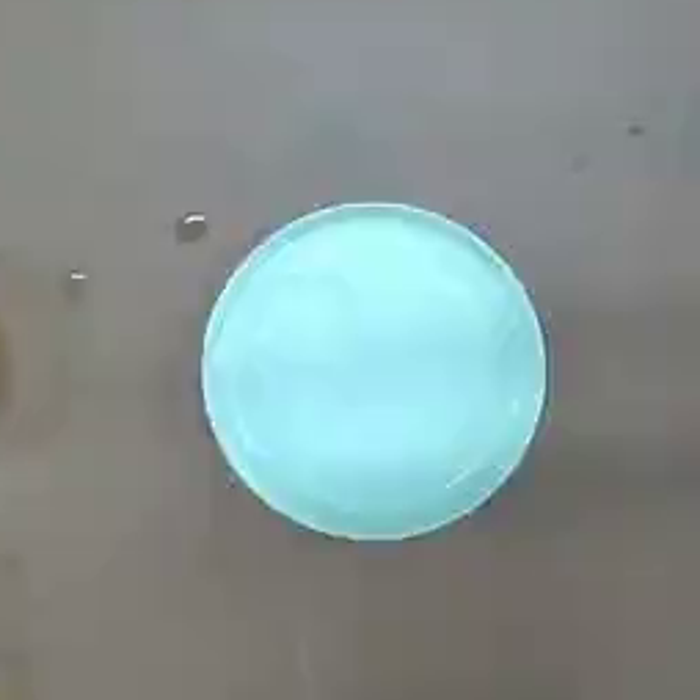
Q1. Tell me how wide the pale mint IKEA plate at (373, 373) is.
A1. Somewhere near 18.4 cm.

